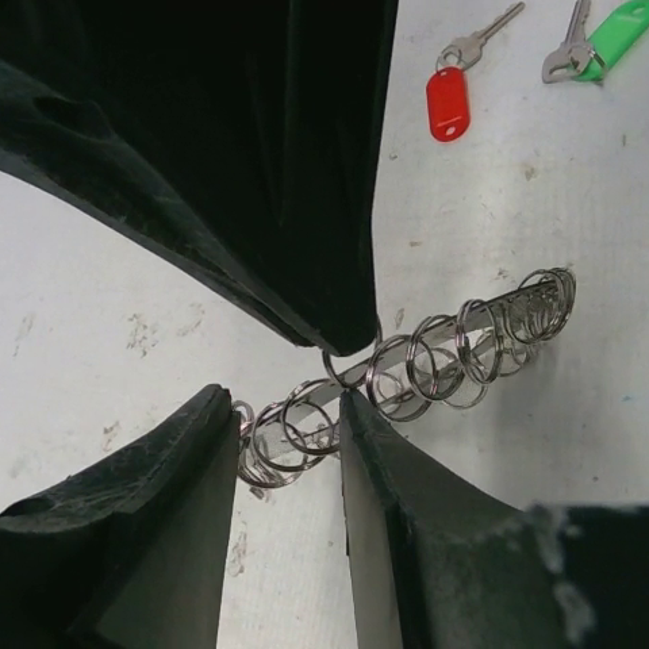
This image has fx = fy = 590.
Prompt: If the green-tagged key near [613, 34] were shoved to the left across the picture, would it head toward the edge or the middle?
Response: the middle

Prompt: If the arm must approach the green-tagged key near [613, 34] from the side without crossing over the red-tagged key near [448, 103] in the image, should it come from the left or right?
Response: right

